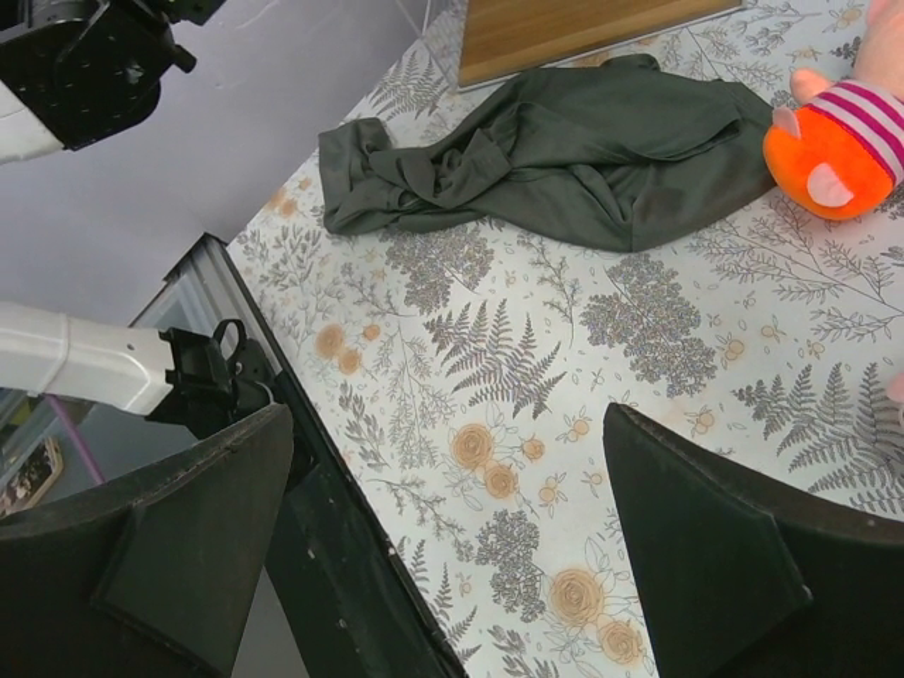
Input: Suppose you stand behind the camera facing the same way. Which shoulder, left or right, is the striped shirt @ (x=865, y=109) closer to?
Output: right
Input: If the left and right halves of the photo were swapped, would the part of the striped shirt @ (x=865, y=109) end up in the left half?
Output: yes
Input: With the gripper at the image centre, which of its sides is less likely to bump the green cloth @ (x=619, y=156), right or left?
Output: left
